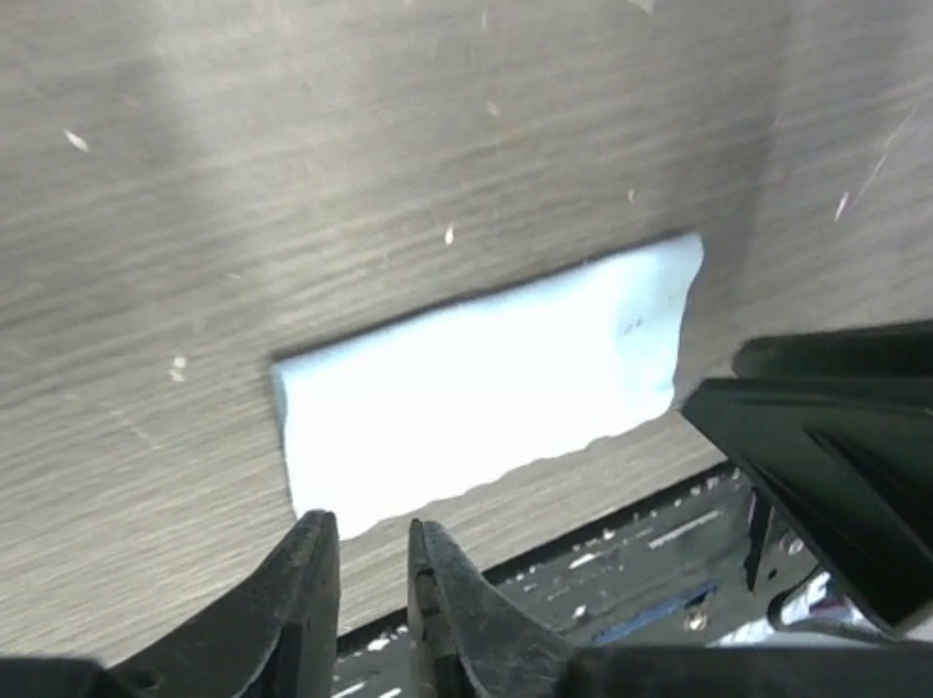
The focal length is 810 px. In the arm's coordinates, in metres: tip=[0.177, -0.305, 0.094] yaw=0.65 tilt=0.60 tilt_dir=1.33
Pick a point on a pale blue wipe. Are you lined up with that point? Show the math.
Pale blue wipe: pixel (485, 385)
Spot straight below the gripper: (235, 379)
Gap right in the image ~ 0.077 m
Gap up in the image ~ -0.020 m
Image right, in the arm's axes = (cos(yaw), sin(yaw)) = (cos(0.65), sin(0.65)) = (0.796, 0.605)
Image up, in the arm's axes = (-sin(yaw), cos(yaw)) = (-0.605, 0.796)
Move = gap right * image right + gap up * image up = 0.077 * (0.796, 0.605) + (-0.020) * (-0.605, 0.796) = (0.073, 0.031) m
Target = tip + move = (0.177, -0.305) + (0.073, 0.031) = (0.250, -0.274) m
Length of the move = sqrt(0.073**2 + 0.031**2) = 0.079 m
Lined up (within 0.02 m)? 0.079 >= 0.02, so no
